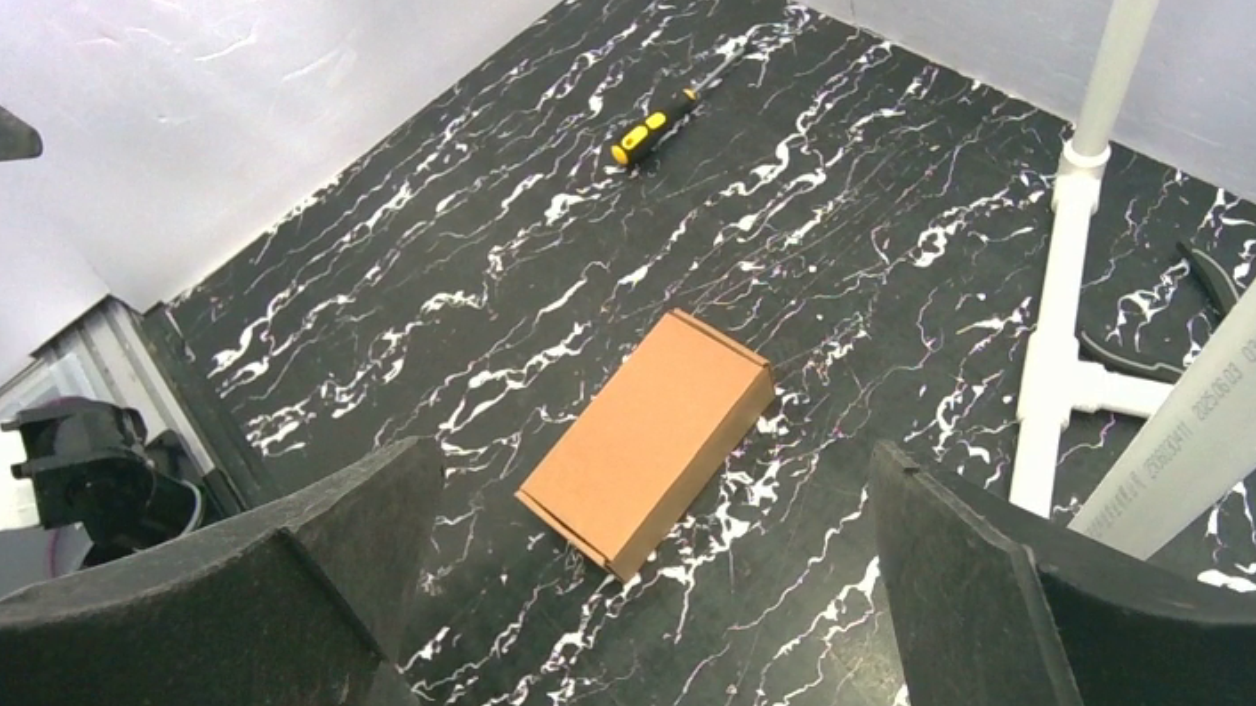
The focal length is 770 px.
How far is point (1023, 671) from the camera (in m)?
0.083
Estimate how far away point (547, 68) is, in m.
0.861
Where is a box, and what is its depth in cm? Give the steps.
Location: (612, 488)
Opposite edges: (569, 541), (731, 340)
Size in the image = √((731 − 569)² + (541 − 340)²) = 258 px
Actual size ≈ 18.3 cm
Depth = focal length × actual size ÷ size in the image = 770 × 18.3 ÷ 258 = 54.6 cm
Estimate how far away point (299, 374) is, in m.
0.716
